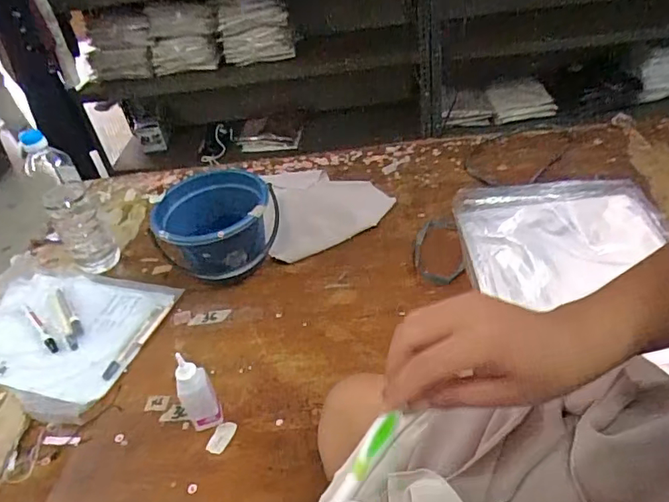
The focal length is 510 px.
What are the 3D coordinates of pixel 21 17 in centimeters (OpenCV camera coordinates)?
(-100.3, -74.9, 166.1)

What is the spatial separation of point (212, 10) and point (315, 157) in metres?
1.060

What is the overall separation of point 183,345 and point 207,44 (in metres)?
1.508

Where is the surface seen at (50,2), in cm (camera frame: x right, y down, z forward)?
(-98.7, -86.5, 179.8)

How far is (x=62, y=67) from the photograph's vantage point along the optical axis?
1887mm

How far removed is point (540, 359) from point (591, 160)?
33.59 inches

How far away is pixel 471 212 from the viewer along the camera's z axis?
36.46 inches

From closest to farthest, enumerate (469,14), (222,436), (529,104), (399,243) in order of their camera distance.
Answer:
(222,436) → (399,243) → (469,14) → (529,104)

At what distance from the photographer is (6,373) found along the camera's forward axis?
768 millimetres

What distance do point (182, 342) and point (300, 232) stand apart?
28.3 centimetres

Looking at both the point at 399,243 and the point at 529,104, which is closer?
the point at 399,243

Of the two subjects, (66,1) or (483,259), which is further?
(66,1)

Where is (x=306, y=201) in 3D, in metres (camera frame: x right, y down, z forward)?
(-0.054, -0.098, 1.009)

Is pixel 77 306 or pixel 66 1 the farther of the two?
pixel 66 1

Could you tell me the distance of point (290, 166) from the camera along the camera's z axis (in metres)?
1.125

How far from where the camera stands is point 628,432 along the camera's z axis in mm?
398

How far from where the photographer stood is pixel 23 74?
1877 millimetres

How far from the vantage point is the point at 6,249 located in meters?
2.193

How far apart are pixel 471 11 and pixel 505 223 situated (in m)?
1.487

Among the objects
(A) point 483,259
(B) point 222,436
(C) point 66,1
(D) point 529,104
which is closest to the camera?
(B) point 222,436

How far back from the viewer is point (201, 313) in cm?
83.5

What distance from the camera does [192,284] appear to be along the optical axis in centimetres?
87.8

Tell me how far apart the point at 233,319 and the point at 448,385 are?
0.560 meters
